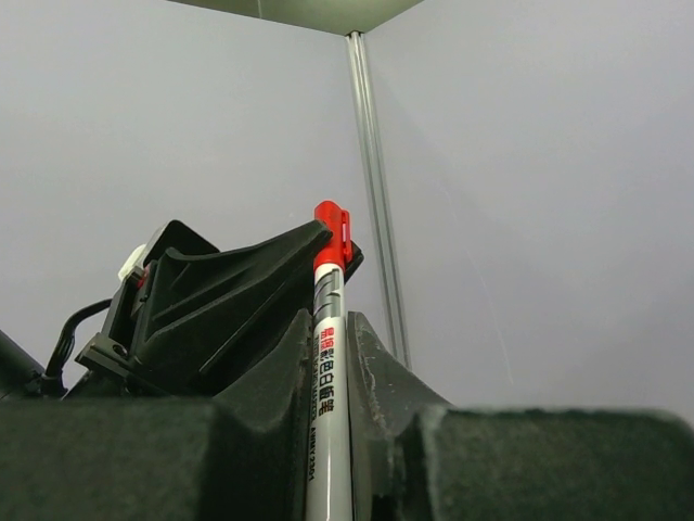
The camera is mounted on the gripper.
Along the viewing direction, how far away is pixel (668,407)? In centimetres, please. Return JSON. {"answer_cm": 65.4}
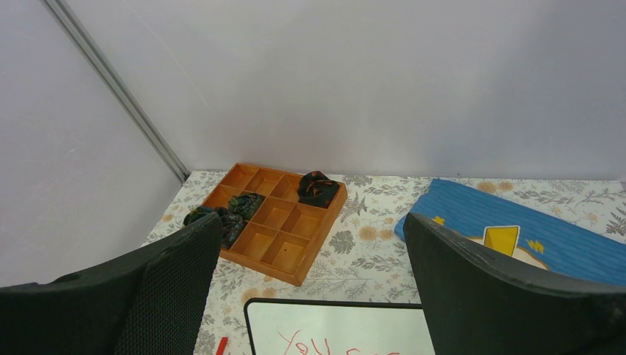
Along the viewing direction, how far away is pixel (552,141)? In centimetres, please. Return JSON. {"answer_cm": 63.7}
